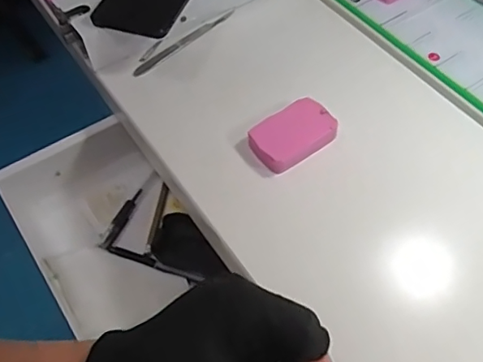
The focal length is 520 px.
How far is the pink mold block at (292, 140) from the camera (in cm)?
44.8
